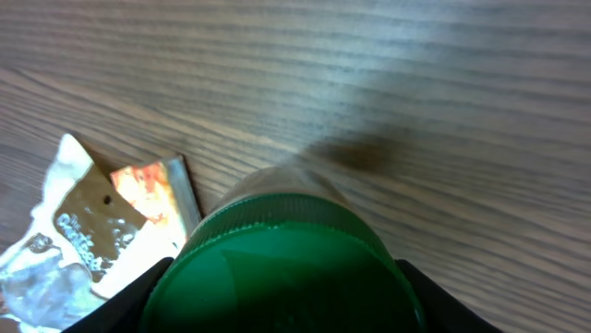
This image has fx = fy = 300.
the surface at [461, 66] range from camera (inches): 6.3
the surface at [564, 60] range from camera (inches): 5.8
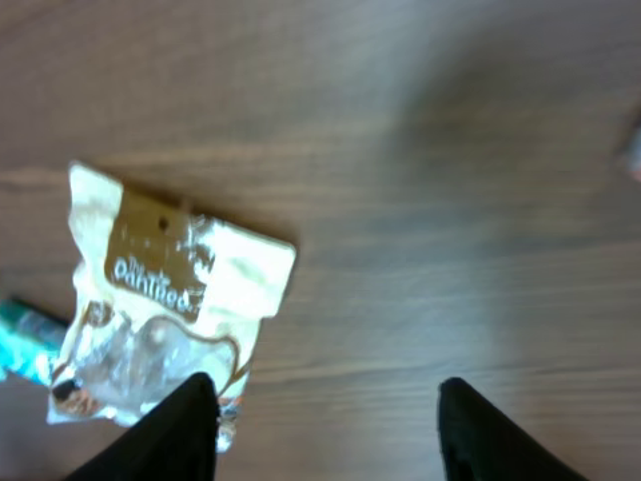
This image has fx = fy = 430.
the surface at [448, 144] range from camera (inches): 8.6
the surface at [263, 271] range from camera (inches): 10.5
